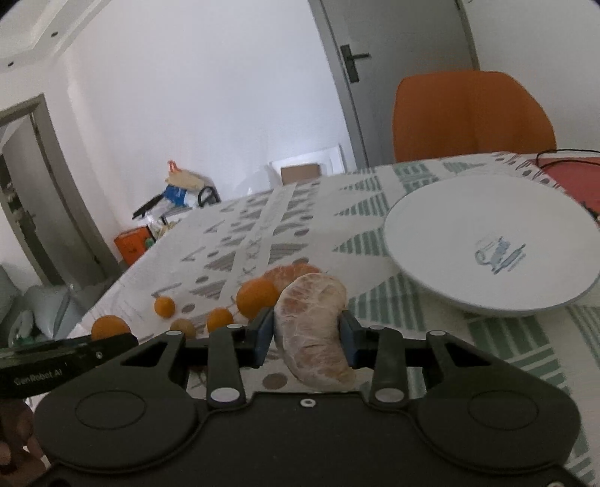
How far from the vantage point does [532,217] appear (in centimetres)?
21.4

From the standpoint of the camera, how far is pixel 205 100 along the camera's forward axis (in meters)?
1.596

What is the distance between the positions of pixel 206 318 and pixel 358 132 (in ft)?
5.111

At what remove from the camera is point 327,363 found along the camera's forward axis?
10.9 cm

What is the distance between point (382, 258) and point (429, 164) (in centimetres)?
27.0

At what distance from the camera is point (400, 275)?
0.235m

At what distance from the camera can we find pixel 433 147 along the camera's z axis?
2.025ft

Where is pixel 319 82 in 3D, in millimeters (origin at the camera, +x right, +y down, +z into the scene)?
(65, -978, 1441)

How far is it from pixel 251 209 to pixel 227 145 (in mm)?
1486

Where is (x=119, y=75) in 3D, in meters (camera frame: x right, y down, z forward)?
(-1.493, -1.362, 1.507)

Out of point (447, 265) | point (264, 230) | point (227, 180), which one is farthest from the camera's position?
point (227, 180)

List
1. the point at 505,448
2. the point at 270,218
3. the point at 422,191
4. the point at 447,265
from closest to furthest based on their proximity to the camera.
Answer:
the point at 505,448
the point at 447,265
the point at 422,191
the point at 270,218

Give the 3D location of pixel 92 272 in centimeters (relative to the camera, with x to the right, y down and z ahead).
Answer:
(-232.7, 25.8, 234.6)

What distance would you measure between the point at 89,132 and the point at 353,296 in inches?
110.27

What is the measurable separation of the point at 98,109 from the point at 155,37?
85.5 cm

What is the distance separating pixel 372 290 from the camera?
0.230 meters

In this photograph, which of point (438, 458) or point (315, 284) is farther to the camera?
point (315, 284)

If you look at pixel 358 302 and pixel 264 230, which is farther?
pixel 264 230

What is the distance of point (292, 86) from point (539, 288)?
168.1 centimetres

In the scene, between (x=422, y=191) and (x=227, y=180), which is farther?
(x=227, y=180)

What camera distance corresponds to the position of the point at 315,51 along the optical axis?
133.7cm

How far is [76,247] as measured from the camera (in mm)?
2173

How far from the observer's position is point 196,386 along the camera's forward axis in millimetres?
193
